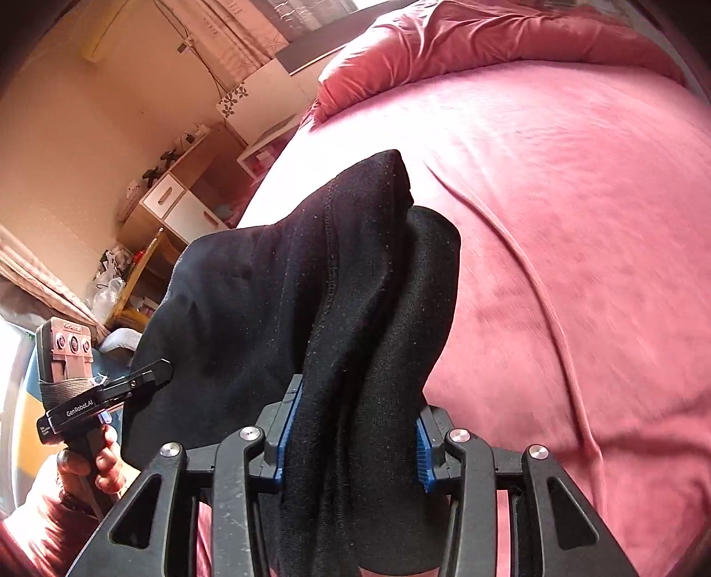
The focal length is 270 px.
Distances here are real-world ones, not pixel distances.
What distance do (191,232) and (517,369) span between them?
65.20 inches

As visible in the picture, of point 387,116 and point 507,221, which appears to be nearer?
point 507,221

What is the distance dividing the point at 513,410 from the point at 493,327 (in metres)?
0.073

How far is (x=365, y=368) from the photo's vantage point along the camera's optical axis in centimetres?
10.2

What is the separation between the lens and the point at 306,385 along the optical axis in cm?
10.2

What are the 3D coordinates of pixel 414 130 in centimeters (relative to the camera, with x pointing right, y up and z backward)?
(12.7, 36.7, -46.9)

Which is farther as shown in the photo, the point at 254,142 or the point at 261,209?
the point at 254,142

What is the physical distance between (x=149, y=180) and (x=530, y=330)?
88.11 inches

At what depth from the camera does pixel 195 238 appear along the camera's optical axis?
4.493 ft

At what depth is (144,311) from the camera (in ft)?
3.829

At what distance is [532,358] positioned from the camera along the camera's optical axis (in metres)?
0.180

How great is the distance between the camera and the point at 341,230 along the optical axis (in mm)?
126

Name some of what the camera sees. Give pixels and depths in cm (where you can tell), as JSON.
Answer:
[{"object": "cluttered chair", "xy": [133, 284], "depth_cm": 98.7}, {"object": "rumpled pink duvet", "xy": [467, 40]}, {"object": "bed", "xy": [577, 221], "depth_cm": 20.5}]

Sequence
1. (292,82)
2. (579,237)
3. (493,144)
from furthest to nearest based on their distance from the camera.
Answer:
(292,82), (493,144), (579,237)

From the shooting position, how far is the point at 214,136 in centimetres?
159.1

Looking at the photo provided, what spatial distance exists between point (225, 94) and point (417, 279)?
2.122 metres

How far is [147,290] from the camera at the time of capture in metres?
1.261

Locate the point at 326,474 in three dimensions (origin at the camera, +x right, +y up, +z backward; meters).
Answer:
(-0.009, -0.058, -0.084)
